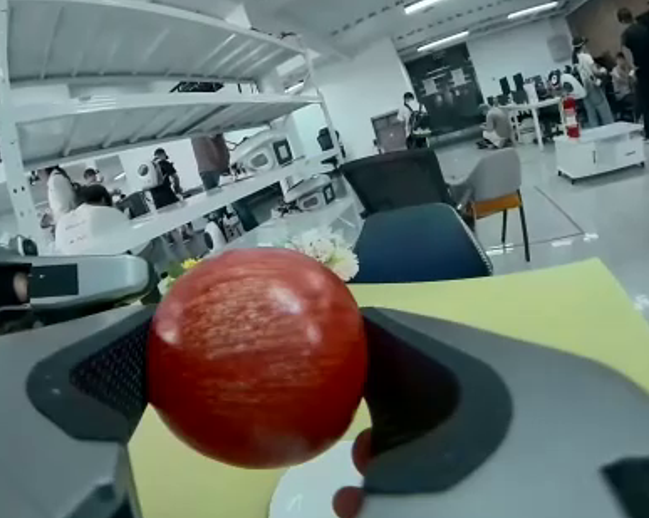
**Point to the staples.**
not in frame

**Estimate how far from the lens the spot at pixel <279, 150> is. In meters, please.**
1.44 m

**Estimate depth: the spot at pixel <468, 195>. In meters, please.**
1.29 m

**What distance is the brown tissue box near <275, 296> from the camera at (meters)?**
no brown tissue box in view

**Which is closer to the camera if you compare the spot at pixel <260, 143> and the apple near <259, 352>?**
the apple near <259, 352>

